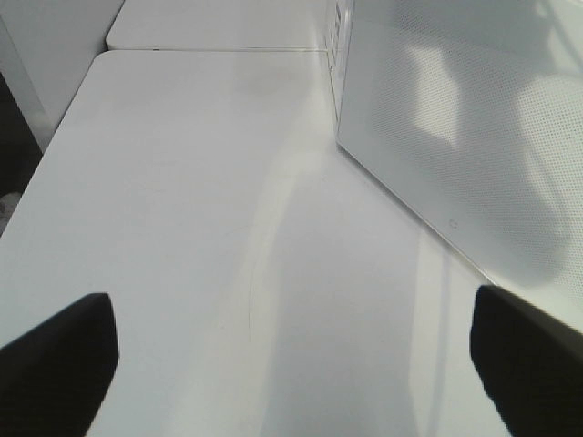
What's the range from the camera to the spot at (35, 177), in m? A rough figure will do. From the viewpoint of this photo, the spot at (35, 177) is 0.53 meters away.
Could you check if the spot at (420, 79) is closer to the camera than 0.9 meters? yes
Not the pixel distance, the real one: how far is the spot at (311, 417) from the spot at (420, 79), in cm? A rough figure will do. The spot at (420, 79) lies at a distance from the spot at (311, 417) of about 30 centimeters.
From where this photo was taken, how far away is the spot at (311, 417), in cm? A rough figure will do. The spot at (311, 417) has a depth from the camera of 35 centimeters.
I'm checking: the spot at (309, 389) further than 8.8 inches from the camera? yes
